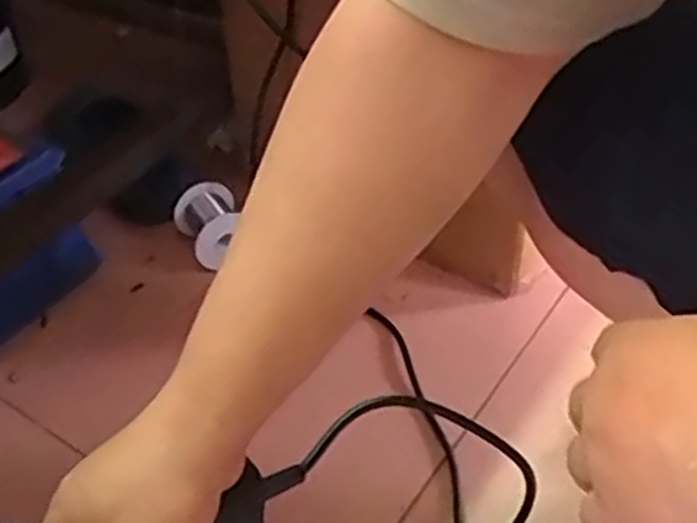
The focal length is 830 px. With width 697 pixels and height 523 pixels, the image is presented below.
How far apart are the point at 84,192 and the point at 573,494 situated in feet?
1.662

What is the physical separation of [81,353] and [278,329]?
1.564ft

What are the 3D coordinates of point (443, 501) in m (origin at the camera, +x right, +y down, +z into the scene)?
(0.074, 0.187, 0.652)

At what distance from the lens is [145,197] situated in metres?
0.840

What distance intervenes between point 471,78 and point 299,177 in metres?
0.085

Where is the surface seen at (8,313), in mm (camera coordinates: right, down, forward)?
(-319, 48, 760)

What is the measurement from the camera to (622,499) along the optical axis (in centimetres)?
31.9

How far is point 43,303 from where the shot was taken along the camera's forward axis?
2.619 feet

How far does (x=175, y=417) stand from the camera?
36.5 cm

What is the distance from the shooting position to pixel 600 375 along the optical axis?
32.2cm

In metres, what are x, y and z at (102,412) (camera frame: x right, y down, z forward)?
(-0.235, 0.145, 0.780)

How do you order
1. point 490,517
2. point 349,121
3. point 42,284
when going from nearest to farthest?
1. point 349,121
2. point 490,517
3. point 42,284

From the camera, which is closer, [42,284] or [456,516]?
[456,516]

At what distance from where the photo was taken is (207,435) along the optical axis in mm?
367

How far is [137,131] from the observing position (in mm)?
825

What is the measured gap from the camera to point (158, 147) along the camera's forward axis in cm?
82.4

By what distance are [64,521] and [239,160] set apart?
699 millimetres

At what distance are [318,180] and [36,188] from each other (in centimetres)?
48.5

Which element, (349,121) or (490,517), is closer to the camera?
(349,121)

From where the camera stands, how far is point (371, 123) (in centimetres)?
36.3

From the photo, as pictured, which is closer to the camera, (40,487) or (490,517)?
(490,517)

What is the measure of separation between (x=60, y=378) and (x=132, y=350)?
0.074 metres

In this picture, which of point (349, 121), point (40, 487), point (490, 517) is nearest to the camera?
point (349, 121)
